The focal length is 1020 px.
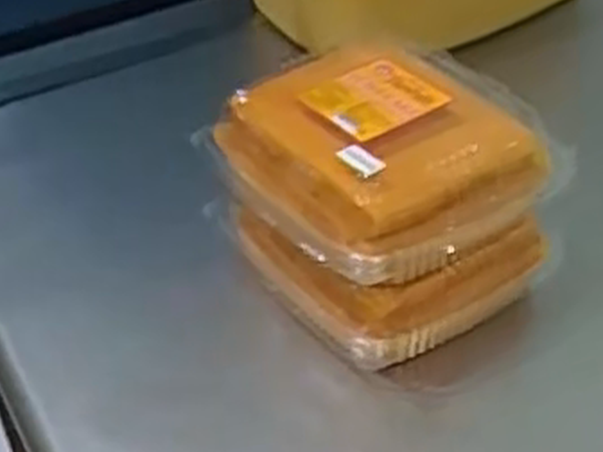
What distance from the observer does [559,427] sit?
1.987 feet

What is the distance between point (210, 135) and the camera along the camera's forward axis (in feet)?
2.31

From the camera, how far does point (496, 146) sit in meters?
0.62

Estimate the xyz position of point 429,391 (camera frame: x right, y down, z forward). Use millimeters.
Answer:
(82, 105, 642)

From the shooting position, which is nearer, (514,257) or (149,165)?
(514,257)

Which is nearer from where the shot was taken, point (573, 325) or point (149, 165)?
point (573, 325)

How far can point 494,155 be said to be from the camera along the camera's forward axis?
0.63 metres

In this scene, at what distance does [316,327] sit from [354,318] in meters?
0.04

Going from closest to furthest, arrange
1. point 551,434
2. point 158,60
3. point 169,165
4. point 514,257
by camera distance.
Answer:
1. point 551,434
2. point 514,257
3. point 169,165
4. point 158,60

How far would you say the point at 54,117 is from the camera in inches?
36.66

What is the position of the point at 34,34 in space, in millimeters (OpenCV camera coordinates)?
(-281, -201, 1078)

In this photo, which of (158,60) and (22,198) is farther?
(158,60)

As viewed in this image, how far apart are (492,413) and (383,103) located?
205mm

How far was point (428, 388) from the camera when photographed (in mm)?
644

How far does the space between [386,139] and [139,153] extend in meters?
0.30

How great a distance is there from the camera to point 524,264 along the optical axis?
0.70 m

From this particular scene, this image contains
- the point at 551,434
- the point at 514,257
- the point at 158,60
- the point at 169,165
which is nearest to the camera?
the point at 551,434

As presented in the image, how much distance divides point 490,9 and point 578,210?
0.992 feet

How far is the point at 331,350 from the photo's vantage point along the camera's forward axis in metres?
0.67

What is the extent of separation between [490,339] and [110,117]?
41.7 centimetres

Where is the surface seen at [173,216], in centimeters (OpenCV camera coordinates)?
(-10.0, -0.8, 79.3)

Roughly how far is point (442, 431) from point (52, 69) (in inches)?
23.40

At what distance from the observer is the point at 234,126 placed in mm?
684
